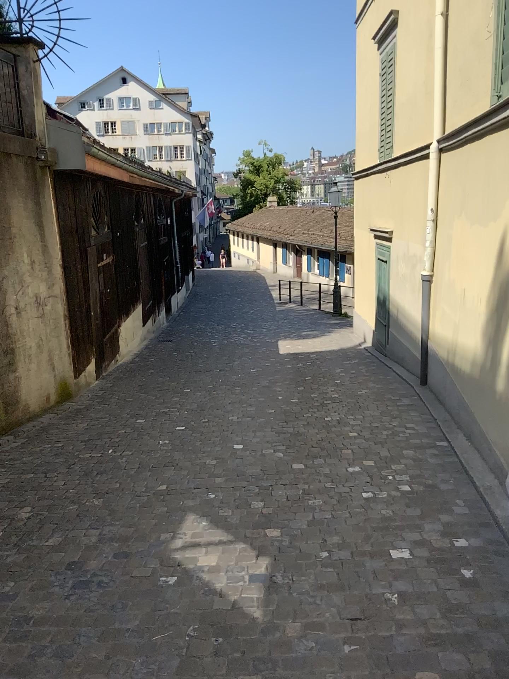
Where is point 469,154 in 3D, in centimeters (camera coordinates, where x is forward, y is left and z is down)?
(458, -173, -149)

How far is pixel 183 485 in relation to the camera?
160 inches

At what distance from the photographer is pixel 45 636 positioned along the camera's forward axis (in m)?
2.39

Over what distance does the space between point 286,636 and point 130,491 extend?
2.02m

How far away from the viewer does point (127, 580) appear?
2785 mm

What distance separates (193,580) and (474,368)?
284cm

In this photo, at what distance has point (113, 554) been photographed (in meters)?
3.07

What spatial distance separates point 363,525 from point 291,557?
54cm

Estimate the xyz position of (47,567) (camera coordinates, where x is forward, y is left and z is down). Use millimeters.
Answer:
(2992, 1099, 1217)

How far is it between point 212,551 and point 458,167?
377 cm

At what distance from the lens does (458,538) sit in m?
3.03

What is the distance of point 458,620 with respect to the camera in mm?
2340

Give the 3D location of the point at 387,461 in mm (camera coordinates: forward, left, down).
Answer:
(4312, -1003, 945)

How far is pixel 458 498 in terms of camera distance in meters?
3.54

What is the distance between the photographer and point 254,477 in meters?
4.16

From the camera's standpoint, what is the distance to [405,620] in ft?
7.71
